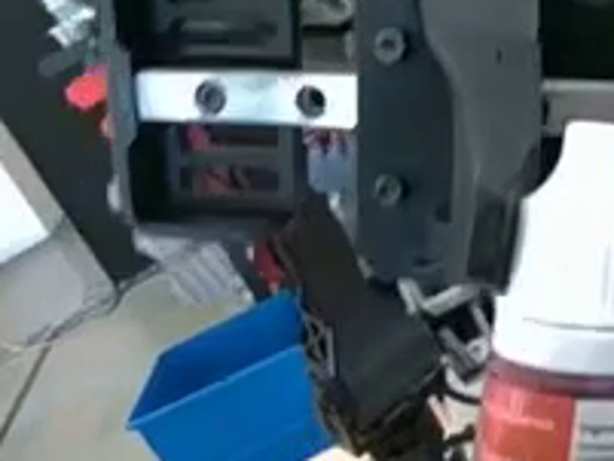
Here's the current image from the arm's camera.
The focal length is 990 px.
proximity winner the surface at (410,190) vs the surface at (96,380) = surface at (410,190)
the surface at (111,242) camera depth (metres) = 5.0
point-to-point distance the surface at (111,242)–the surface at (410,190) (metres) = 4.9
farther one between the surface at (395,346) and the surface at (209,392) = surface at (209,392)
